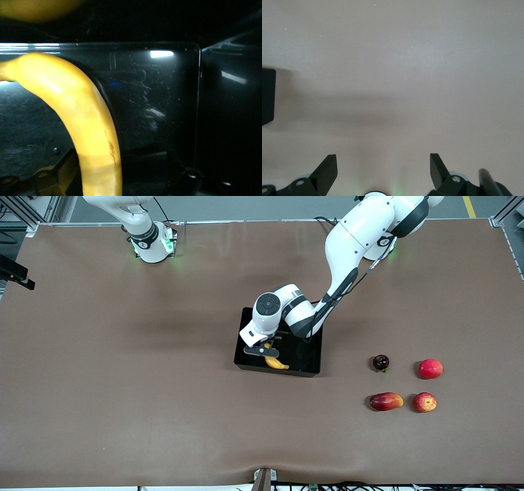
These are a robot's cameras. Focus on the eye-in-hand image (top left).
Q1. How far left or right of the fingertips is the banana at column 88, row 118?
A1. Estimate: 2.3cm left.

